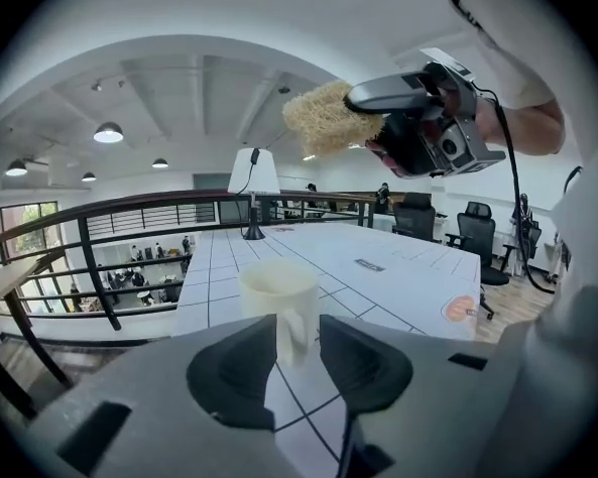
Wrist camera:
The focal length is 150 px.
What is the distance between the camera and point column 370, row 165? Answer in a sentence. The image puts point column 370, row 165 at a depth of 475.9 centimeters.
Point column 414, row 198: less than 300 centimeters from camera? yes
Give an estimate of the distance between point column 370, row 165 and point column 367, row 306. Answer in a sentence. The 3D distance between point column 370, row 165 and point column 367, row 306 comes to 576.9 centimeters.
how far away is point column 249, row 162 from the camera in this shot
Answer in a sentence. The camera depth at point column 249, row 162 is 51.3 centimeters.
